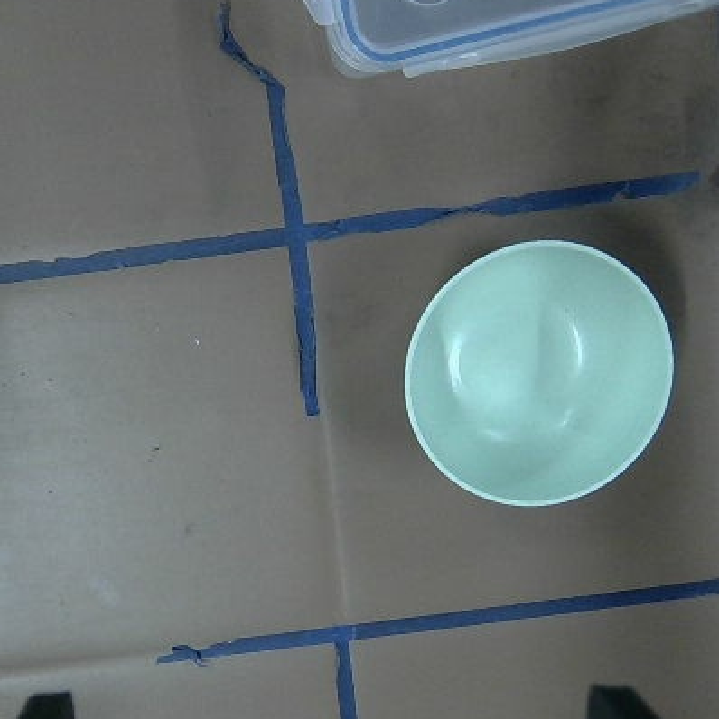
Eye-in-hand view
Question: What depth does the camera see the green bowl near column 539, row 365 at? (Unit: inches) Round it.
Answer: 19in

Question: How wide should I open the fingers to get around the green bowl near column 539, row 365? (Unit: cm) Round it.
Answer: 14cm

